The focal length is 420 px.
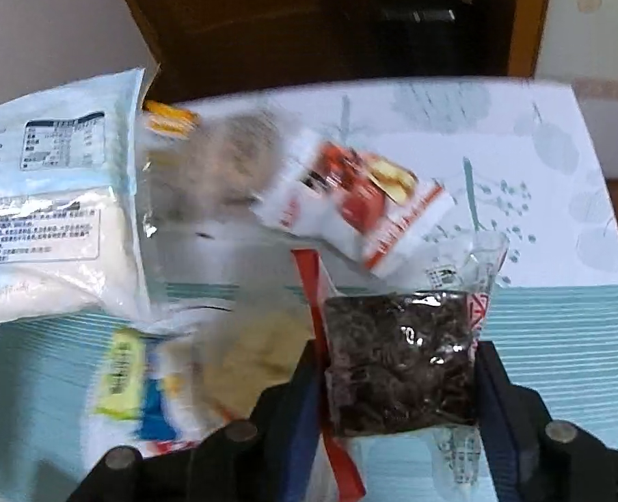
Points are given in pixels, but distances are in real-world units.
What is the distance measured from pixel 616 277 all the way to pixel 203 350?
27.4 centimetres

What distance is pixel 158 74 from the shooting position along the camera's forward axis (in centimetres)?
159.4

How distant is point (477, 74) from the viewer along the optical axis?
0.906 m

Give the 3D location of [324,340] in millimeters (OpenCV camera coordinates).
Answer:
(4, 25, 114)

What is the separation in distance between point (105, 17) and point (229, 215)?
1.369 m

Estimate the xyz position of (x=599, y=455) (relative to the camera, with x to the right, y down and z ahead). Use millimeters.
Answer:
(52, 40, 57)

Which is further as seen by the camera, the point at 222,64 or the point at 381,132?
the point at 222,64

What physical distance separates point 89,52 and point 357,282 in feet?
4.487

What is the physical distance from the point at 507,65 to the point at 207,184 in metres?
0.649

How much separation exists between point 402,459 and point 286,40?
1482mm

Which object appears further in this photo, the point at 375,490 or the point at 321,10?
the point at 321,10

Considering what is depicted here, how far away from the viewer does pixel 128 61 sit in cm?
135.7

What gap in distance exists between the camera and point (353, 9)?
123.7 cm

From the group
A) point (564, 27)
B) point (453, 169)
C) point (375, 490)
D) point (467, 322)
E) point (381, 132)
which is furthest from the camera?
point (564, 27)

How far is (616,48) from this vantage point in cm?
56.8

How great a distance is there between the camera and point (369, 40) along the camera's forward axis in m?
1.344

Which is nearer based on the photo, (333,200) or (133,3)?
(333,200)

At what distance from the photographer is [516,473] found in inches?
2.48

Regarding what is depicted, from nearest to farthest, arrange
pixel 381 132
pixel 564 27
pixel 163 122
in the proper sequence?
pixel 381 132 < pixel 163 122 < pixel 564 27

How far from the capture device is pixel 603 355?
7.89 inches

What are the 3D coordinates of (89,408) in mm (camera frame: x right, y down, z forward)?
(-178, 119, 278)

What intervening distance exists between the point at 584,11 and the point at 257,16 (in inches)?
43.73

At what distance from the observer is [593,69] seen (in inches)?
24.70
